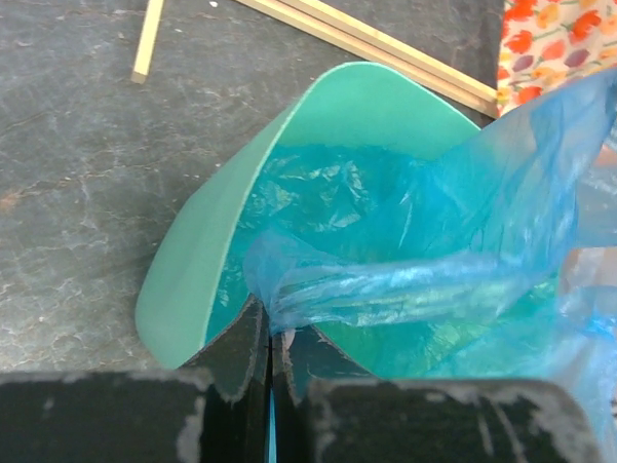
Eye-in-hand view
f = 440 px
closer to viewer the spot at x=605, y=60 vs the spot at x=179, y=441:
spot at x=179, y=441
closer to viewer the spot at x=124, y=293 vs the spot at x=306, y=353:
spot at x=306, y=353
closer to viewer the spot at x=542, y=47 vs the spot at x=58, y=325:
spot at x=58, y=325
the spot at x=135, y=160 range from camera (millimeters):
414
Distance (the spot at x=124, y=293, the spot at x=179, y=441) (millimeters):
402
